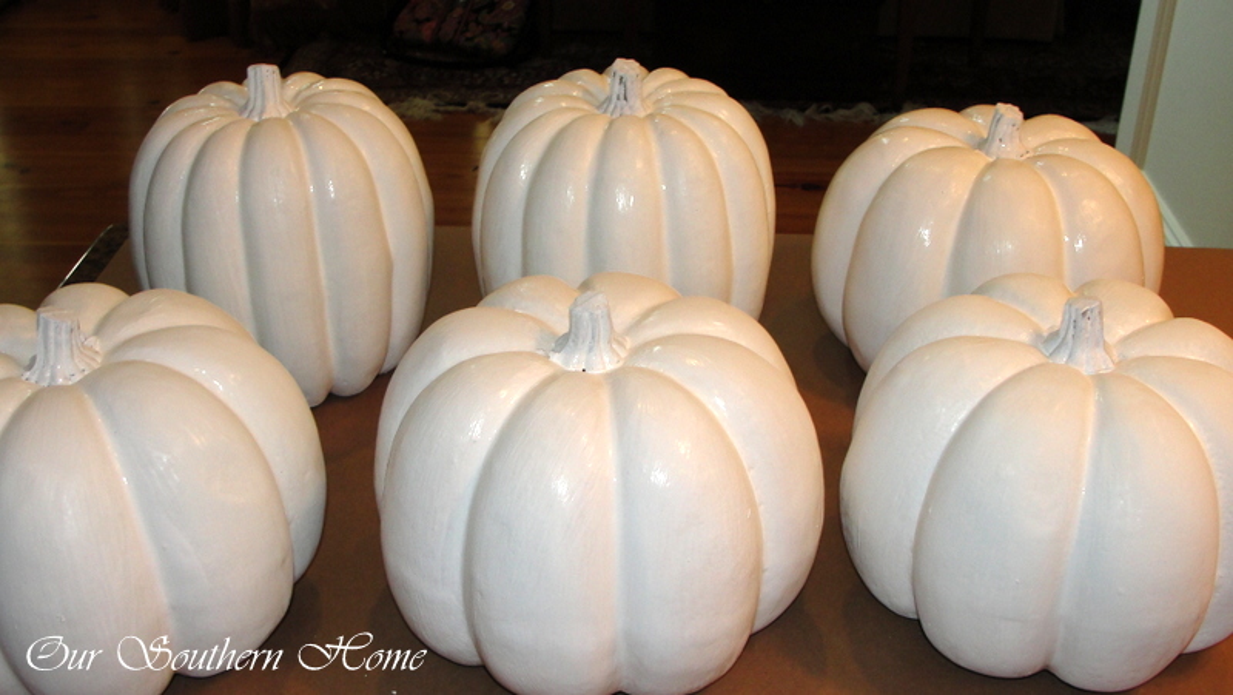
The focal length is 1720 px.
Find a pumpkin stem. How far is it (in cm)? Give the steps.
Location: (589, 338)
Edge pixels: (586, 370), (594, 292)
Apparent span = sqrt((594 - 586)^2 + (370 - 292)^2) = 78 px
True span ≈ 4.3 cm
Depth = focal length * true span / apparent span = 1720 * 4.3 / 78 = 94.8 cm
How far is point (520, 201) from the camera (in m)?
1.20
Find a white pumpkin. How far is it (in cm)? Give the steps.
Location: (974, 216)
Edge pixels: (814, 247), (1147, 182)
Apparent span = sqrt((1147 - 814)^2 + (247 - 182)^2) = 339 px
True span ≈ 22.6 cm
Depth = focal length * true span / apparent span = 1720 * 22.6 / 339 = 114.7 cm
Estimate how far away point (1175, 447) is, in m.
0.90
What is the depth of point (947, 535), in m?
0.92
